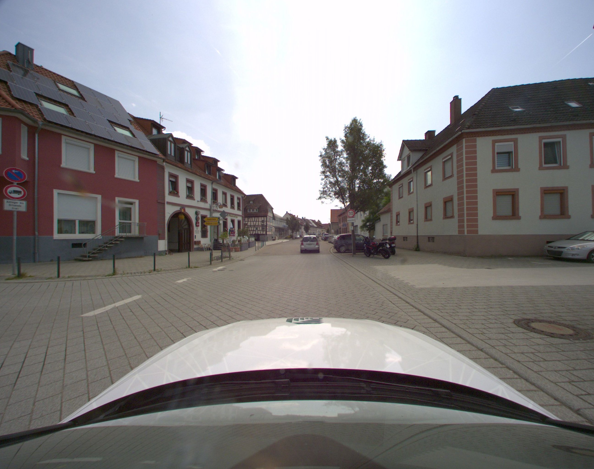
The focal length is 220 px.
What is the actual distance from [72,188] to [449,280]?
786 inches

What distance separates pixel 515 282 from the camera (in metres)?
6.30

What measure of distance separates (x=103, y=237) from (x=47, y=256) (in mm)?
2737

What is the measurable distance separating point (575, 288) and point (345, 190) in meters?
12.7

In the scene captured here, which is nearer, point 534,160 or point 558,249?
point 558,249

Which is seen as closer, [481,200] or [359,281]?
[359,281]

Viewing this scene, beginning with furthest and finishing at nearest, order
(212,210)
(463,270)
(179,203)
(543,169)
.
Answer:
(212,210) > (179,203) > (543,169) > (463,270)

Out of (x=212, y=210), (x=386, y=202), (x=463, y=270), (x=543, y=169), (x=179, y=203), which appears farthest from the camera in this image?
(x=386, y=202)

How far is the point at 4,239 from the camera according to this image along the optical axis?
39.0 feet

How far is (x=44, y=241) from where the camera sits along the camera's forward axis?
498 inches

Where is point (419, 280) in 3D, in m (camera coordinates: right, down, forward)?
(3.91, 1.44, 7.00)

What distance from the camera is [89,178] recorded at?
47.3ft

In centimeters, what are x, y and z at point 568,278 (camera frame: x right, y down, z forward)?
(828, 134, 663)

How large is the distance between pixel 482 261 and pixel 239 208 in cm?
2895

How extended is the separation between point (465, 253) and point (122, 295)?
1591cm

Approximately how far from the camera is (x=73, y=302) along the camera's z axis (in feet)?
18.0

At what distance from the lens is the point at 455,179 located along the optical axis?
13528 millimetres

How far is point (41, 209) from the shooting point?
12616 millimetres

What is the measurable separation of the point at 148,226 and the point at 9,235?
662 cm

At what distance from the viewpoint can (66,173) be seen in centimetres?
1349

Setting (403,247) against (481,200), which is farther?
(403,247)

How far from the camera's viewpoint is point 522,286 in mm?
5799

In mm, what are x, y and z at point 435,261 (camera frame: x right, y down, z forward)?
(7145, 1358, 11293)
